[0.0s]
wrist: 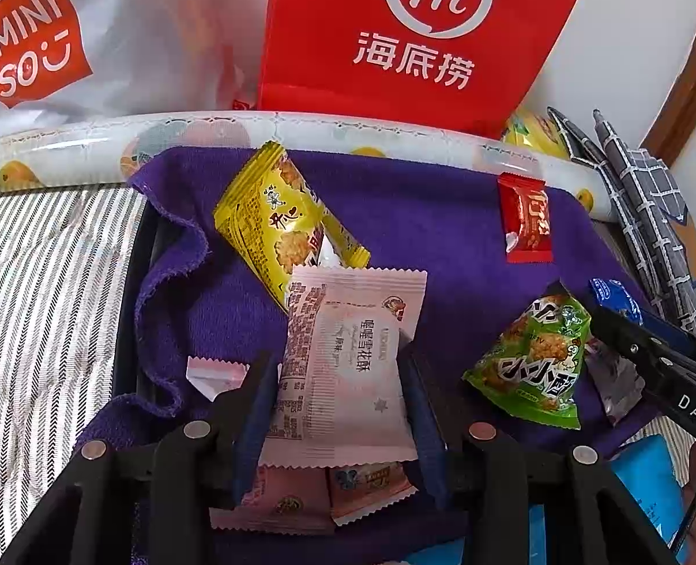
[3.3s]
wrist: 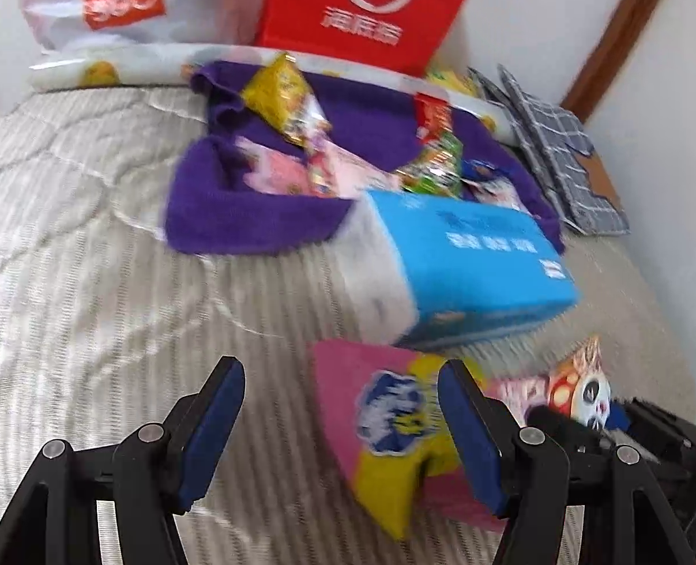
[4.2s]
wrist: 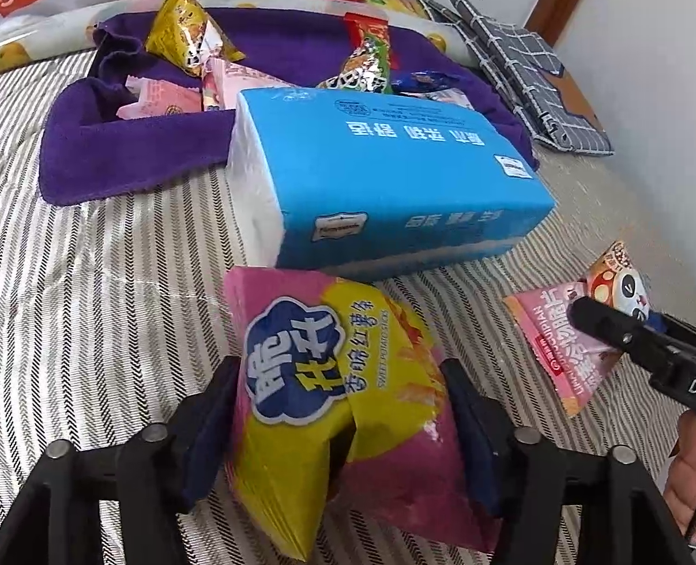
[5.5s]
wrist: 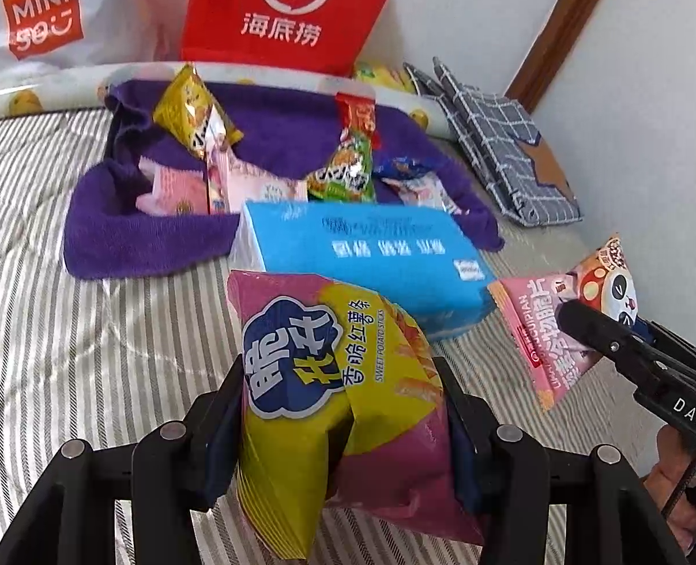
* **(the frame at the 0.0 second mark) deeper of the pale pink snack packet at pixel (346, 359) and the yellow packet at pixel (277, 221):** The yellow packet.
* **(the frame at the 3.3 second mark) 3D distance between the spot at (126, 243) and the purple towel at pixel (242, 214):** 8 centimetres.
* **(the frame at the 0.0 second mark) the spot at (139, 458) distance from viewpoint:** 7 centimetres.
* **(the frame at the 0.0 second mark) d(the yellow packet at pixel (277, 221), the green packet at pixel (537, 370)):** 14 centimetres.
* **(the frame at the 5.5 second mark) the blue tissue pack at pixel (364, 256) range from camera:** 19 centimetres.
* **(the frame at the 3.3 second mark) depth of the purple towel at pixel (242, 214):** 19 centimetres.
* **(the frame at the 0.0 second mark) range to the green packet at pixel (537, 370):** 15 centimetres.
